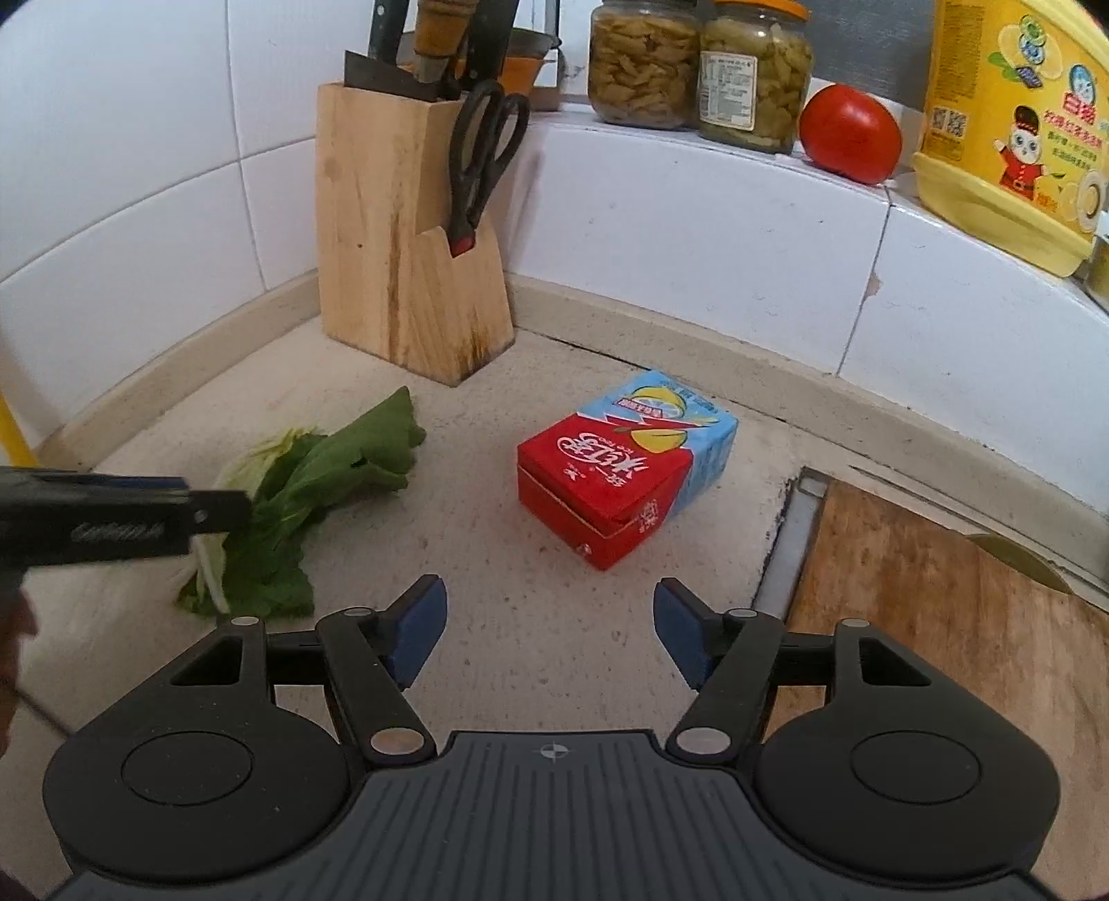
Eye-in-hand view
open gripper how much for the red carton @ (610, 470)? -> 71 mm
